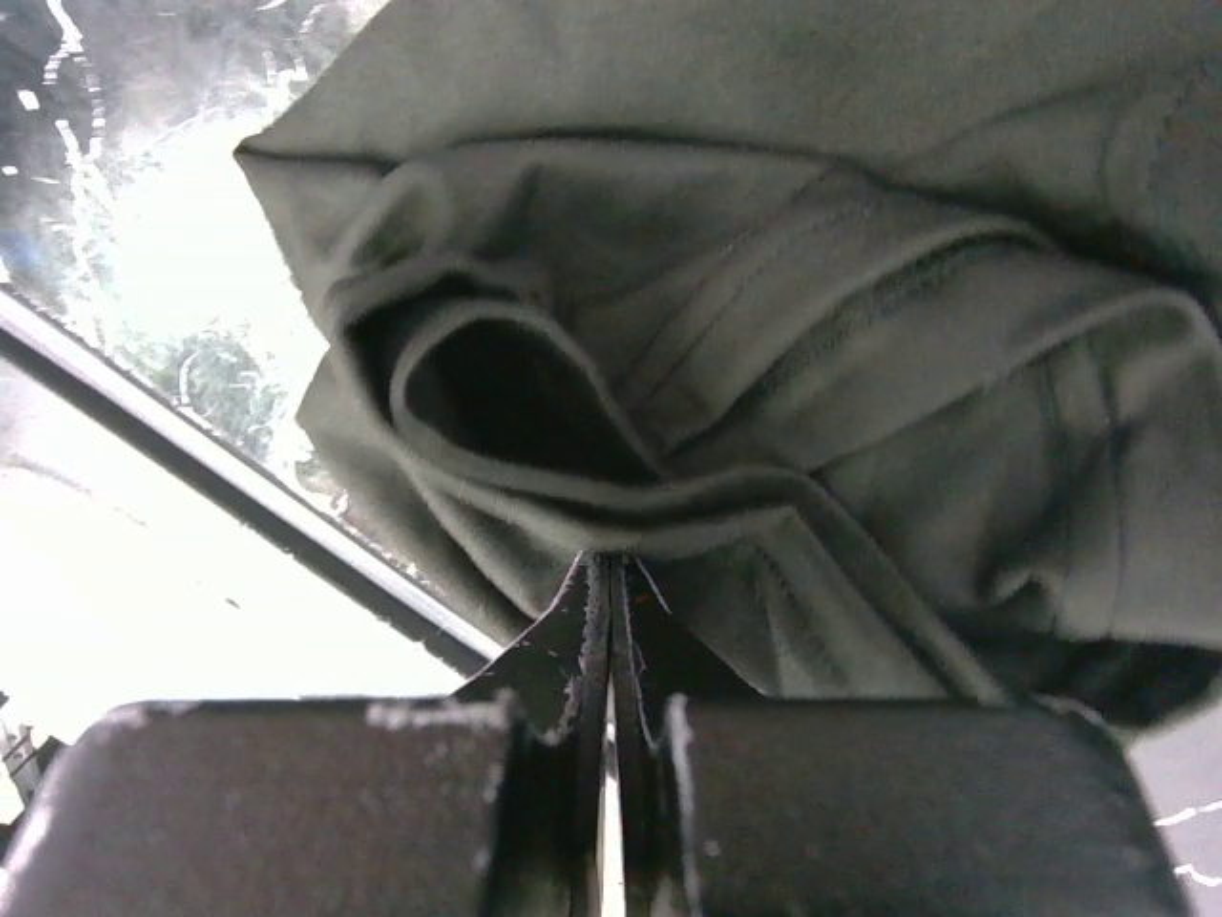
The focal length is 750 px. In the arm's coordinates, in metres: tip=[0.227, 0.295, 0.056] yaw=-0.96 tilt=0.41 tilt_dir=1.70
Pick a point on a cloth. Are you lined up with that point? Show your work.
Cloth: pixel (812, 304)
Spot straight below the gripper: (679, 431)
Error right in the picture ≈ 0.029 m
Error up in the picture ≈ 0.052 m
Picture right, in the arm's axes = (cos(yaw), sin(yaw)) = (cos(-0.96), sin(-0.96)) = (0.574, -0.819)
Picture up, in the arm's axes = (-sin(yaw), cos(yaw)) = (0.819, 0.574)
Move = error right × picture right + error up × picture up = 0.029 × (0.574, -0.819) + 0.052 × (0.819, 0.574) = (0.059, 0.006) m
Target = tip + move = (0.227, 0.295) + (0.059, 0.006) = (0.286, 0.301) m
Length of the move = √(0.059² + 0.006²) = 0.059 m
Lined up (within 0.02 m)? 0.059 ≥ 0.02, so no
